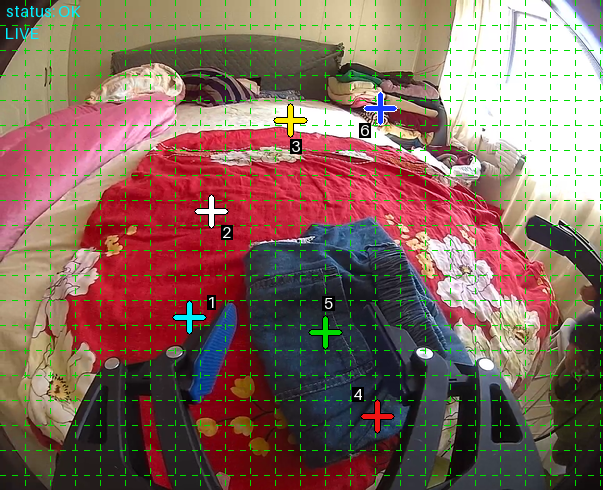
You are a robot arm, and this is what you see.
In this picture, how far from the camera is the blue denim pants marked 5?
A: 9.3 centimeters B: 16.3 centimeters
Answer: B
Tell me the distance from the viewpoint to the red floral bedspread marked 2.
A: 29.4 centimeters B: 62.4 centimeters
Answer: A
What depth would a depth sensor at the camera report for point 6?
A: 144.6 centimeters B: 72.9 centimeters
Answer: A
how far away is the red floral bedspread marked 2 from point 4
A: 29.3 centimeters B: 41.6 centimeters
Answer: A
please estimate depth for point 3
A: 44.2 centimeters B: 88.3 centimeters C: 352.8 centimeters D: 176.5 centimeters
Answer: B
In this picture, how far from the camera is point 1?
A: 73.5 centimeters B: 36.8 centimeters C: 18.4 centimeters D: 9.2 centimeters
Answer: C
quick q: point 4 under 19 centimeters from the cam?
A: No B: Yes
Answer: B
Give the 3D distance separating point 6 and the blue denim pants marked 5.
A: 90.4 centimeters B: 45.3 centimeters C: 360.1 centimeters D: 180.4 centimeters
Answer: D
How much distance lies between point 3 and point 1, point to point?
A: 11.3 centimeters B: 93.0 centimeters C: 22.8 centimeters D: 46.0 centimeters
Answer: B
